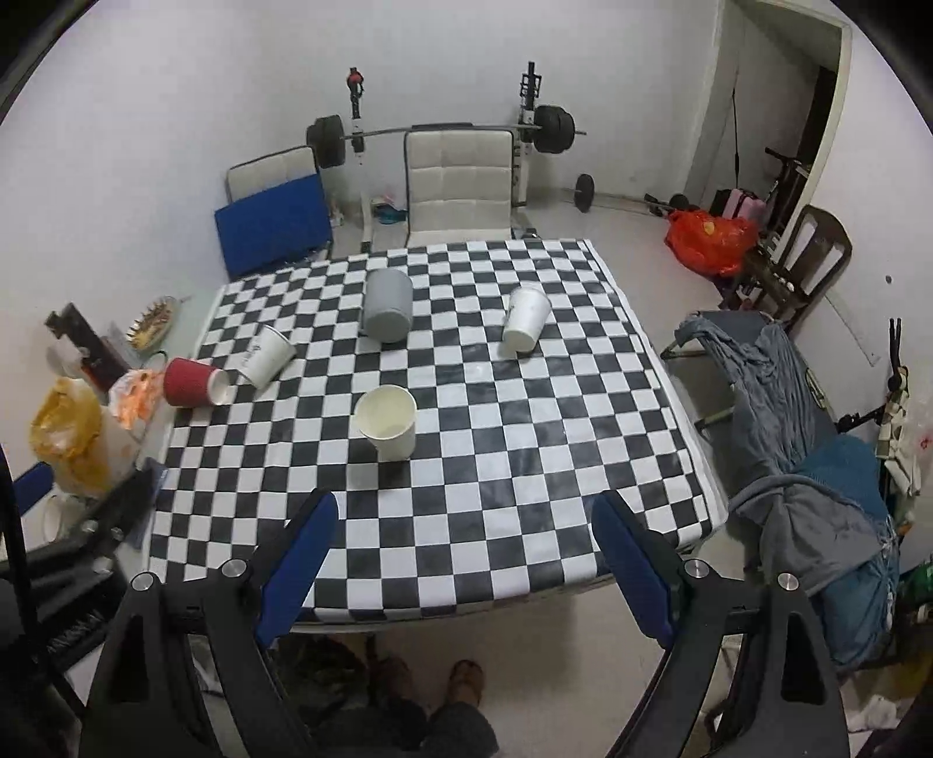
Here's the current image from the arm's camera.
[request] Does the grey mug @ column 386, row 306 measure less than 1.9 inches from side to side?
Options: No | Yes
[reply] No
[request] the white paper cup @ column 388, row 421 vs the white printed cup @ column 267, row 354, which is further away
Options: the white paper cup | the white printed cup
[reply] the white printed cup
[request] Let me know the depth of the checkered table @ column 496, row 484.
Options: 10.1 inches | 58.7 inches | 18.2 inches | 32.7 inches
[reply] 18.2 inches
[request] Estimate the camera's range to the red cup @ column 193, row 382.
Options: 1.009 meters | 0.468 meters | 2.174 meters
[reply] 0.468 meters
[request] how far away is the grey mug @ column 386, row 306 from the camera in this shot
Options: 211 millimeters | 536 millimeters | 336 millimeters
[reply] 536 millimeters
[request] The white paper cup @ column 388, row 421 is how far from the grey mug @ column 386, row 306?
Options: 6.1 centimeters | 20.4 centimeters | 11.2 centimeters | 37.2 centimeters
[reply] 20.4 centimeters
